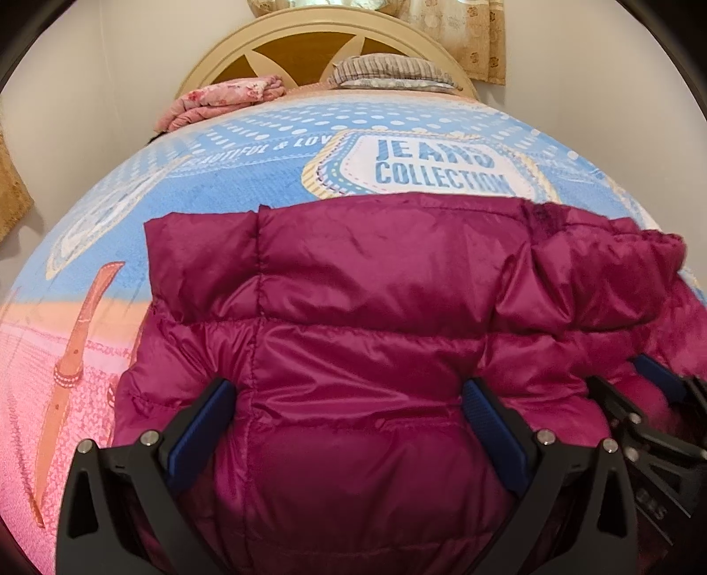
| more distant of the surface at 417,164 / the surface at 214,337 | The surface at 417,164. |
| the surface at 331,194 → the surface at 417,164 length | 127 millimetres. |
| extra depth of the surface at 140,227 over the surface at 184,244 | 142 millimetres. |
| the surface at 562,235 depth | 103 millimetres. |
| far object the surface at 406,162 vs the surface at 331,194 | The surface at 406,162. |
